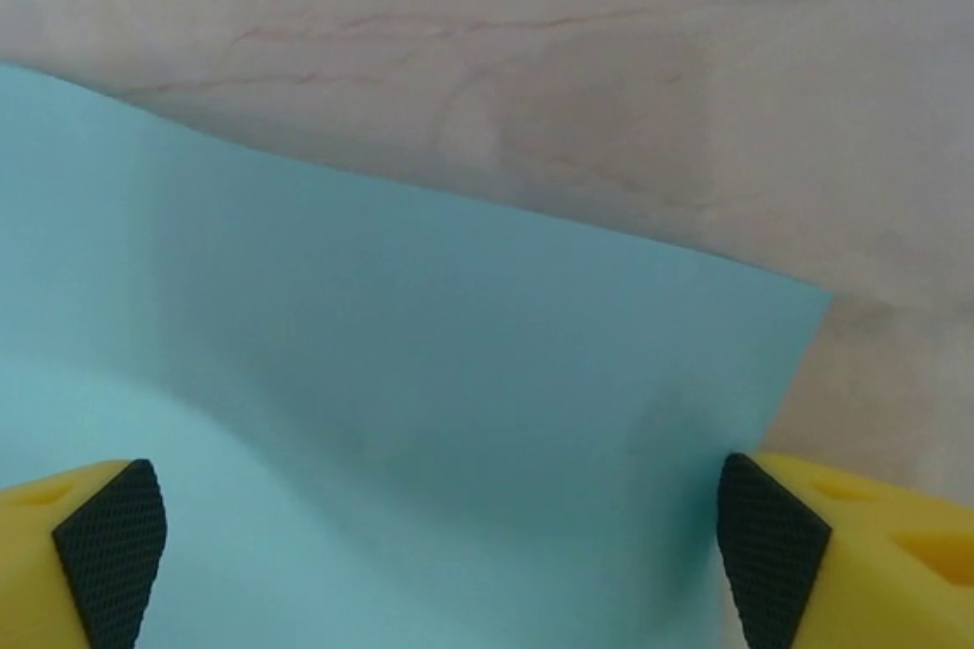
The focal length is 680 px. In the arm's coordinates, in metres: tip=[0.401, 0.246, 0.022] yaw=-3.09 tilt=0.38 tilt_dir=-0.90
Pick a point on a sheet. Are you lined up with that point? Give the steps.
Sheet: pixel (399, 408)
Going straight down, the gripper lands at: (450, 460)
Error right in the picture ≈ -0.008 m
Error up in the picture ≈ 0.008 m
Picture right, in the arm's axes = (cos(yaw), sin(yaw)) = (cos(-3.09), sin(-3.09)) = (-0.999, -0.052)
Picture up, in the arm's axes = (-sin(yaw), cos(yaw)) = (0.052, -0.999)
Move = error right × picture right + error up × picture up = -0.008 × (-0.999, -0.052) + 0.008 × (0.052, -0.999) = (0.008, -0.008) m
Target = tip + move = (0.401, 0.246) + (0.008, -0.008) = (0.409, 0.238) m
Length of the move = √(0.008² + (-0.008)²) = 0.011 m
Lined up (within 0.02 m)? 0.011 < 0.02, so yes
